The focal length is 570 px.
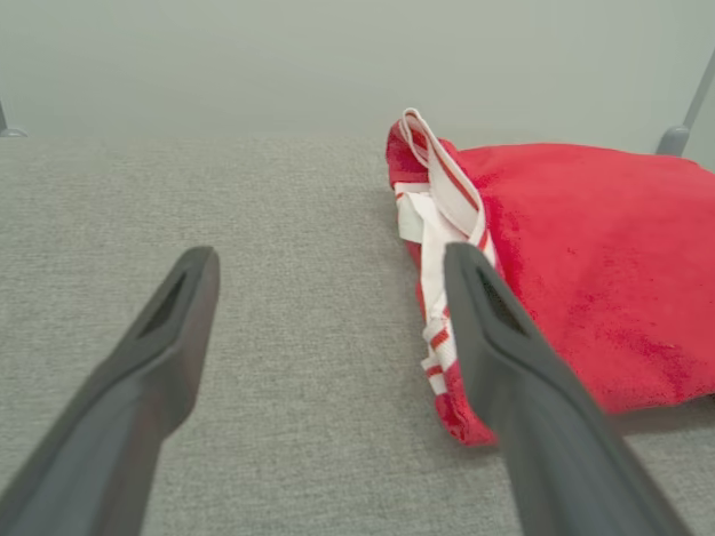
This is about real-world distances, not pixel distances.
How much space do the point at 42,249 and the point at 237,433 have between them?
15.2cm

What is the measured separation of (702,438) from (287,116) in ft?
1.99

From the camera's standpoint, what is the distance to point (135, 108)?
68.8 centimetres

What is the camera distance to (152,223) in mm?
311

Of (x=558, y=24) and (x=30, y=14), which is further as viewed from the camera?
(x=558, y=24)

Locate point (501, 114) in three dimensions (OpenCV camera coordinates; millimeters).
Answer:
(203, -219, 810)

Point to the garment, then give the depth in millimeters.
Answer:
[642, 265], 270 millimeters

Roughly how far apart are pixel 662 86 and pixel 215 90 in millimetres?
652

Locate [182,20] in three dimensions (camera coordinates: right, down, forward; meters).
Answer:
(-0.208, -0.295, 0.633)

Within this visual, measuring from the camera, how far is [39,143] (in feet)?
1.29

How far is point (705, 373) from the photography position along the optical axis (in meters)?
0.24

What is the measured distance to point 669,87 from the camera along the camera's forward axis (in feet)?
2.80

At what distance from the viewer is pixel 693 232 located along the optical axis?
281 millimetres

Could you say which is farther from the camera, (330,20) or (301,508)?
(330,20)

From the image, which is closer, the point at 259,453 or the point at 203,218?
the point at 259,453

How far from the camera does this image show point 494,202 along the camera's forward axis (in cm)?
28.3

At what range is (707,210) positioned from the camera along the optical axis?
0.29 m

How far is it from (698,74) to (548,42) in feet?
0.87
